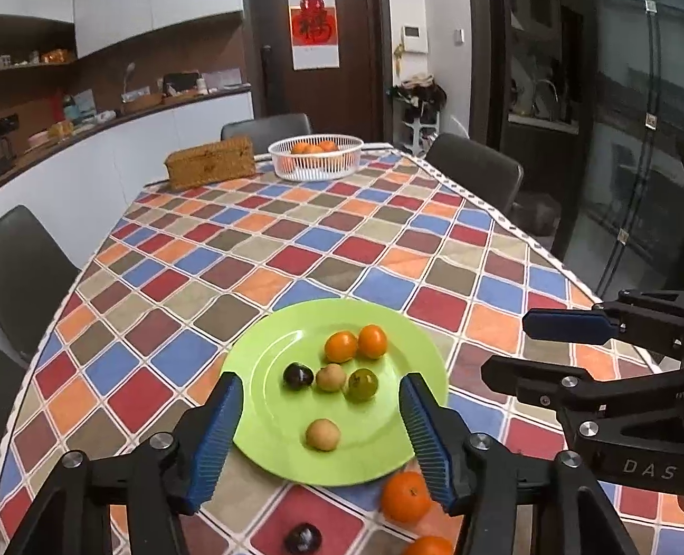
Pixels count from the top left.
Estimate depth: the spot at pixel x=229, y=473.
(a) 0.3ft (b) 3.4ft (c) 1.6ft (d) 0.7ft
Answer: d
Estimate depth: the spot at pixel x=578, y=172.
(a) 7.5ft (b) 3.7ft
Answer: b
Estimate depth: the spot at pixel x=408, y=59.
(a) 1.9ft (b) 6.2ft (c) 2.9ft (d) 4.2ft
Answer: b
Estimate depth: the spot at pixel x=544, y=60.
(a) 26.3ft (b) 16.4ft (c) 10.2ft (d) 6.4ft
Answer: d
